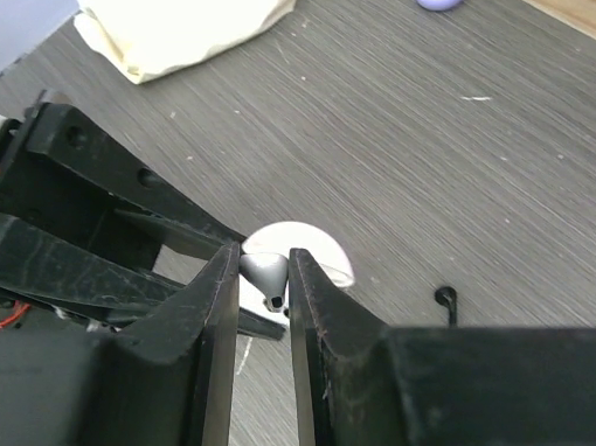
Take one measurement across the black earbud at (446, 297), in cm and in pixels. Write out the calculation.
True size ~ 2.6 cm
Endpoints: (440, 286), (457, 318)
Apparent size = sqrt((457 - 440)**2 + (318 - 286)**2) = 36 px
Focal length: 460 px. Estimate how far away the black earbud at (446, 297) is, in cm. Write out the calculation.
Depth = focal length * true size / apparent size = 460 * 2.6 / 36 = 33.2 cm
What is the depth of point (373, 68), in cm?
43.6
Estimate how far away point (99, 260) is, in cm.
17.2
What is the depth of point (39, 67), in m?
0.544
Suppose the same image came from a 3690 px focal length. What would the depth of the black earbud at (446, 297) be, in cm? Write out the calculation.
Depth = focal length * true size / apparent size = 3690 * 2.6 / 36 = 266.5 cm
